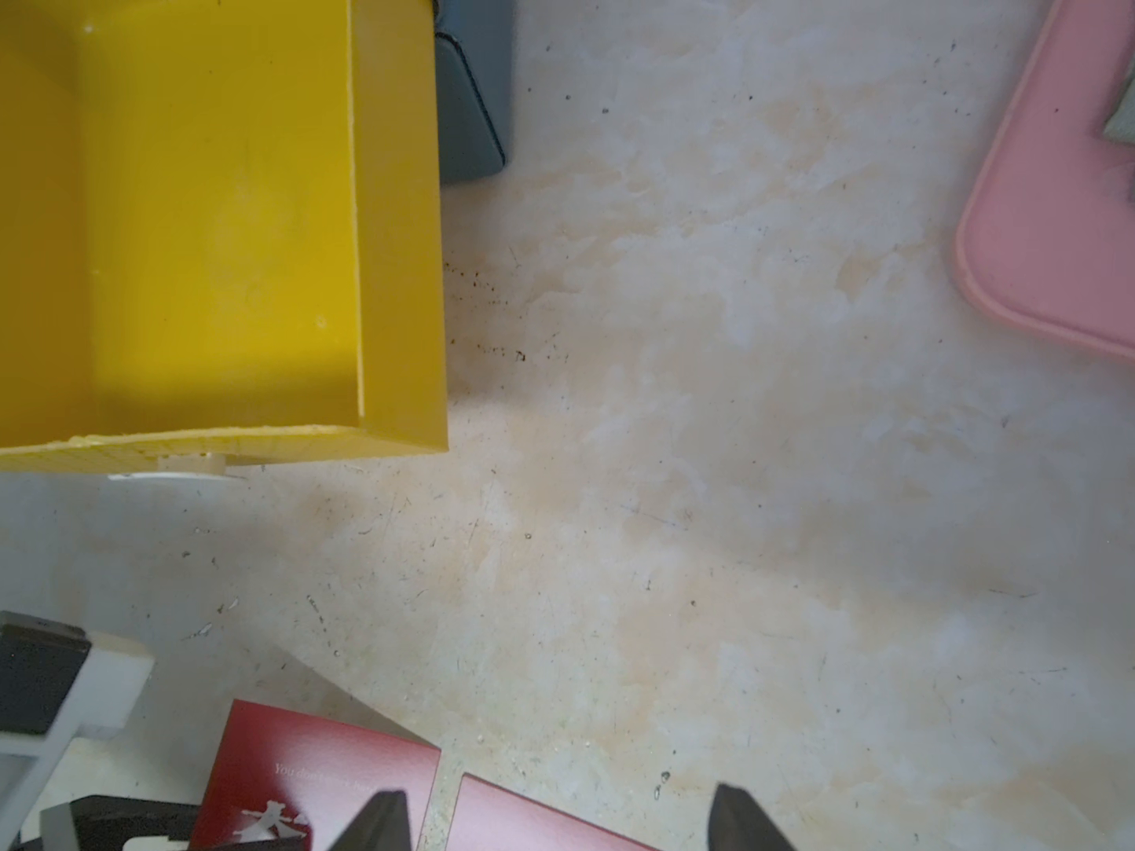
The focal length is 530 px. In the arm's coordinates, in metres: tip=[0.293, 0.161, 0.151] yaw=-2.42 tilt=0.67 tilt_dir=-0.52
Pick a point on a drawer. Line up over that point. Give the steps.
Drawer: pixel (170, 245)
Where the gripper would land: (647, 681)
Gap right in the image ≈ -0.195 m
Gap up in the image ≈ 0.173 m
Image right, in the arm's axes = (cos(yaw), sin(yaw)) = (cos(-2.42), sin(-2.42)) = (-0.751, -0.661)
Image up, in the arm's axes = (-sin(yaw), cos(yaw)) = (0.661, -0.751)
Move = gap right * image right + gap up * image up = -0.195 * (-0.751, -0.661) + 0.173 * (0.661, -0.751) = (0.261, -0.001) m
New position = tip + move = (0.293, 0.161) + (0.261, -0.001) = (0.554, 0.160) m
Length of the move = sqrt(0.261^2 + (-0.001)^2) = 0.261 m
Lined up already (within 0.02 m)? 0.261 >= 0.02, so no
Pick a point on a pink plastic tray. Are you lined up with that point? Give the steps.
Pink plastic tray: pixel (1043, 245)
Where the gripper would land: (647, 681)
Gap right in the image ≈ 0.161 m
Gap up in the image ≈ 0.165 m
Image right, in the arm's axes = (cos(yaw), sin(yaw)) = (cos(-2.42), sin(-2.42)) = (-0.751, -0.661)
Image up, in the arm's axes = (-sin(yaw), cos(yaw)) = (0.661, -0.751)
Move = gap right * image right + gap up * image up = 0.161 * (-0.751, -0.661) + 0.165 * (0.661, -0.751) = (-0.012, -0.230) m
New position = tip + move = (0.293, 0.161) + (-0.012, -0.230) = (0.281, -0.069) m
Length of the move = sqrt((-0.012)^2 + (-0.230)^2) = 0.230 m
Lined up (within 0.02 m)? 0.230 >= 0.02, so no
